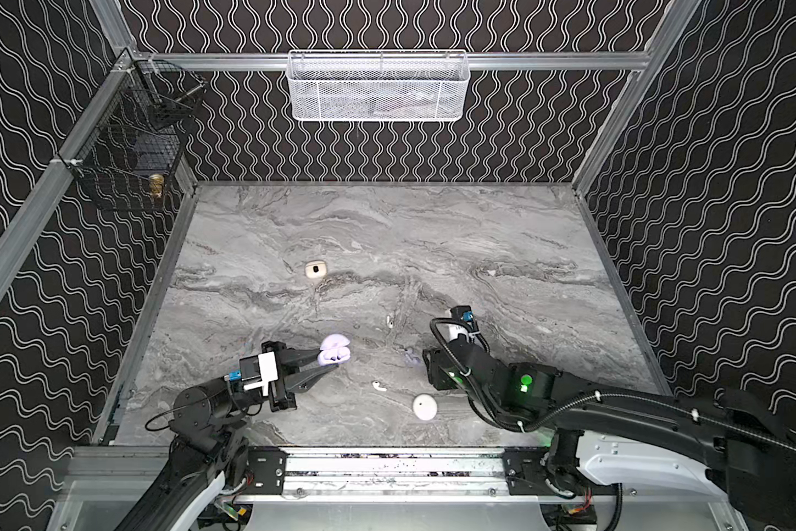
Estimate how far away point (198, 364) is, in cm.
89.1
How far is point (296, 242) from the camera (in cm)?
109.6
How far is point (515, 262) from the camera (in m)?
1.06
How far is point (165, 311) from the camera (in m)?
0.98
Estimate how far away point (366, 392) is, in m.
0.86
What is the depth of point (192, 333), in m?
0.94
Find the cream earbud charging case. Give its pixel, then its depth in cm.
(314, 270), 101.7 cm
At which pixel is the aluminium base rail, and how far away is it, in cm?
(522, 484), 74.1 cm
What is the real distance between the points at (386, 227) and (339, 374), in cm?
41.8
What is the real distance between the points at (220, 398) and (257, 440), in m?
0.29
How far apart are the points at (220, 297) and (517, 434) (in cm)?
71.9
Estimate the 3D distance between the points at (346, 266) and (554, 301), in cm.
51.3
